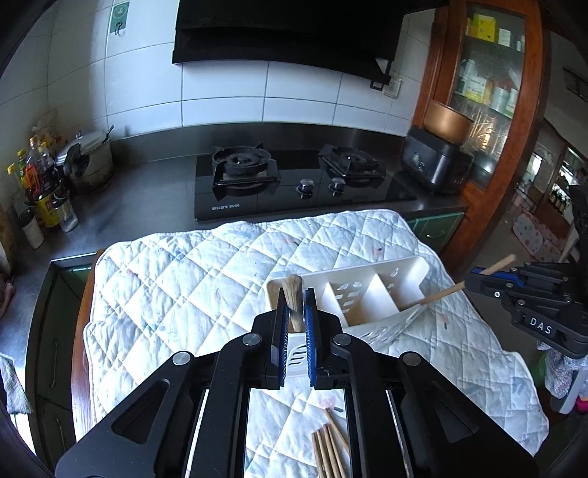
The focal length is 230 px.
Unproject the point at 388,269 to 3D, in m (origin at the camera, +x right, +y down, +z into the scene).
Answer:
(0.109, 0.037, 0.251)

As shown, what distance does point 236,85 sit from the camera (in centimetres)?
70.7

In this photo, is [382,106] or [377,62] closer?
[377,62]

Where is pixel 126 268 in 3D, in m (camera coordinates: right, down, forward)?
(-0.320, 0.059, 0.337)

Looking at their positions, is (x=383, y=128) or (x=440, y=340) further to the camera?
(x=383, y=128)

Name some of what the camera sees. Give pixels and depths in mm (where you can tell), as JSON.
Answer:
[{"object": "wooden-handled utensil", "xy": [293, 294], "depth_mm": 132}, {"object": "quilted white mat", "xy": [184, 279], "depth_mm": 348}, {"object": "black appliance", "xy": [436, 166], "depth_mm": 769}, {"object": "pot", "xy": [90, 158]}, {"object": "white three-compartment utensil holder", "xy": [371, 294], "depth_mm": 255}, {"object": "black two-burner gas stove", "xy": [294, 180], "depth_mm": 716}]

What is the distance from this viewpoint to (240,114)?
0.794 meters

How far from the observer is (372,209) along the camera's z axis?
2.153 feet

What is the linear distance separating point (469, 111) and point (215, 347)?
136.6 centimetres

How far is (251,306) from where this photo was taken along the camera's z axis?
33.3 cm

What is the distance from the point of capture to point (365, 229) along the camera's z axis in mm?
526

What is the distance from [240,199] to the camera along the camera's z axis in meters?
0.593

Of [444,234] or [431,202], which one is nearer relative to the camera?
[431,202]

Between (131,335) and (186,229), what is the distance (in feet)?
0.917

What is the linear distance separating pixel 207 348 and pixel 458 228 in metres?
1.175

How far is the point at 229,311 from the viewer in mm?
321

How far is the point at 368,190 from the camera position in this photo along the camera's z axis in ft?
2.438

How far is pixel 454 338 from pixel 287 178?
641mm
